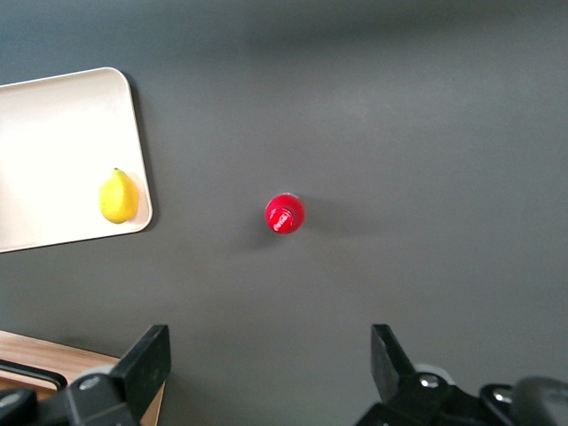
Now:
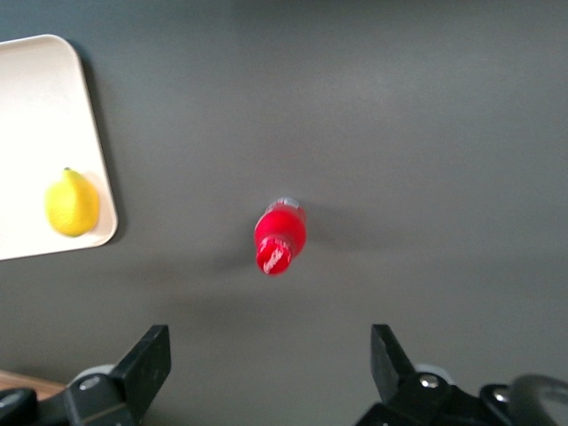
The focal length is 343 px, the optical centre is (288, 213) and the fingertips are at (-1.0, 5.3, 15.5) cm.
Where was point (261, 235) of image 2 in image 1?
[266, 219]
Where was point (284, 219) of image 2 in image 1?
[286, 206]
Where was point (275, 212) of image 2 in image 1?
[279, 201]
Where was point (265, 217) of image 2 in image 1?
[270, 205]
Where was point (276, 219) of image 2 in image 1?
[279, 206]
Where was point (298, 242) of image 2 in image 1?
[297, 224]
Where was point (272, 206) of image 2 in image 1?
[276, 197]
